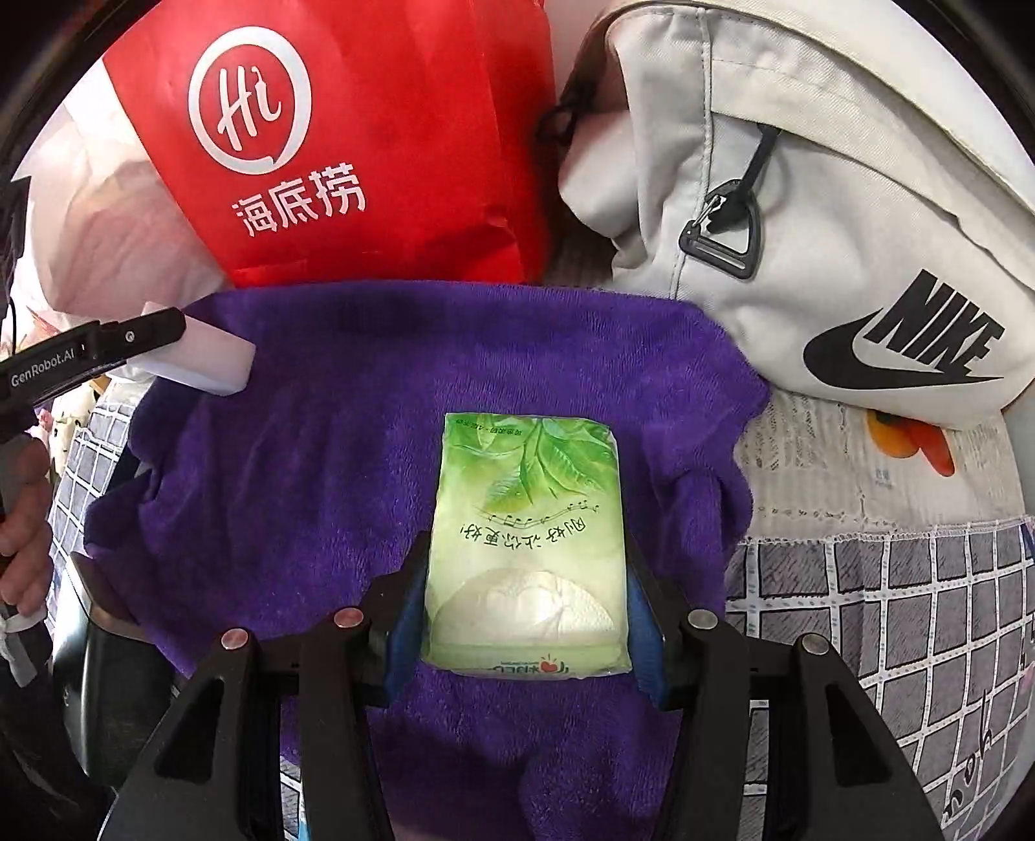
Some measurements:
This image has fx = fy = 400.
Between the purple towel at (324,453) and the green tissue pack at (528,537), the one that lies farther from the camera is the purple towel.
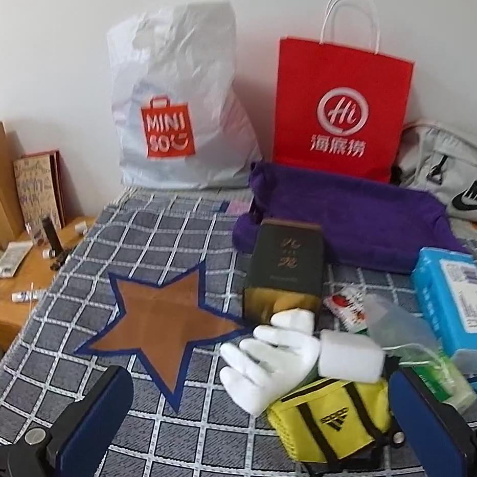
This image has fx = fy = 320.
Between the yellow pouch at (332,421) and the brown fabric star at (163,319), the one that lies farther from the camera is the brown fabric star.
